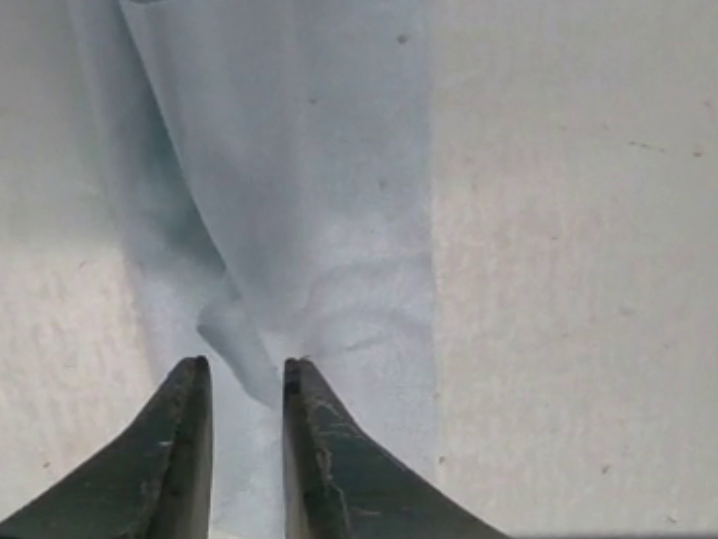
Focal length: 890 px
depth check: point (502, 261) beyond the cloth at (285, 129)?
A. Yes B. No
A.
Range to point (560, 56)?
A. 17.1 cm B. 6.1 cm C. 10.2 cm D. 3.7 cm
A.
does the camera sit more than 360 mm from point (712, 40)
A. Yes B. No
B.
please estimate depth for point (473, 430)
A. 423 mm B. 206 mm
B.
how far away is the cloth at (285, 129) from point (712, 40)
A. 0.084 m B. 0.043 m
A.
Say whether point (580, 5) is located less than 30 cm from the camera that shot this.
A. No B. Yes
B.
